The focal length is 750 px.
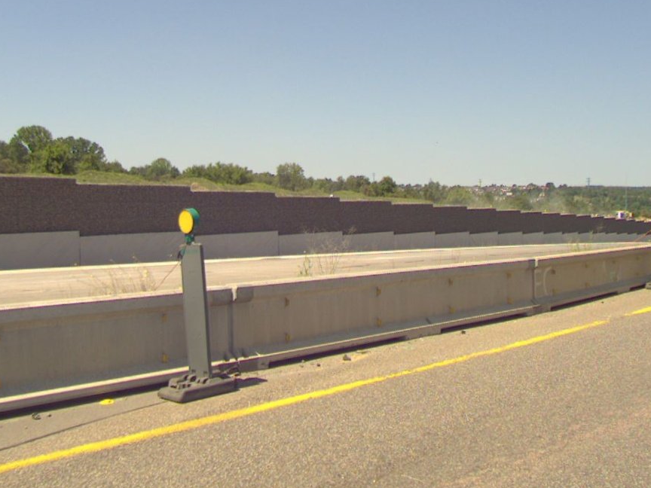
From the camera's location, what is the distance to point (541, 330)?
981 cm

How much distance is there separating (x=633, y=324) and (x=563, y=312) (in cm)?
130

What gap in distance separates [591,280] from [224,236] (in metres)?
42.0

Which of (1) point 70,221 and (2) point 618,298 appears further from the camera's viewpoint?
(1) point 70,221

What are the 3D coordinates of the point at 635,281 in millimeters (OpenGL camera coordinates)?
(5849, -659, -15134)

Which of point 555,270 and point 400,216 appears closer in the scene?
point 555,270

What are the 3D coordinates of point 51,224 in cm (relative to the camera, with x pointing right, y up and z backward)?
(-1554, 107, -4095)

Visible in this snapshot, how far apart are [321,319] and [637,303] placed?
6.87 metres

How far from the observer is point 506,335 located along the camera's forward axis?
367 inches

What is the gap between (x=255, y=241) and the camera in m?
56.7

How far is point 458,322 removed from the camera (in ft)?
31.8

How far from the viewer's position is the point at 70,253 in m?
41.8

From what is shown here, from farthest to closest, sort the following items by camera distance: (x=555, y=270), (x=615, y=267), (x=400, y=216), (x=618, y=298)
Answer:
(x=400, y=216)
(x=615, y=267)
(x=618, y=298)
(x=555, y=270)

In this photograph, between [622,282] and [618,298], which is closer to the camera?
[618,298]

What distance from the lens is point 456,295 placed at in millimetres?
9897

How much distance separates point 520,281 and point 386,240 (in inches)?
2505

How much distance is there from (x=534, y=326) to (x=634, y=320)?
159 centimetres

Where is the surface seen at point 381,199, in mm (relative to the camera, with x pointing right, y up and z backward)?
(5399, 4300, -74977)

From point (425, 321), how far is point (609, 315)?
3.45m

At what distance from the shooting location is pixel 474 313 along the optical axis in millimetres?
10054

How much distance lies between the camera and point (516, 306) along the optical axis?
10.9m

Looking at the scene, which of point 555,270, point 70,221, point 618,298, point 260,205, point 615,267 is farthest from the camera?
point 260,205

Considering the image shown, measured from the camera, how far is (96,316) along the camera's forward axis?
5.95 m
